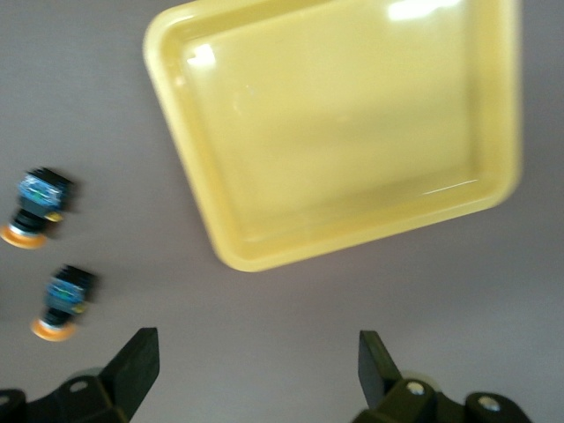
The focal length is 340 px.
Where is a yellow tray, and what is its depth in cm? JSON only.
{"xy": [333, 123], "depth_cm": 36.0}
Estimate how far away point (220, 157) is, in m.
0.36
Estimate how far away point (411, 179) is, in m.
0.39
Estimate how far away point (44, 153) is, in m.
0.35
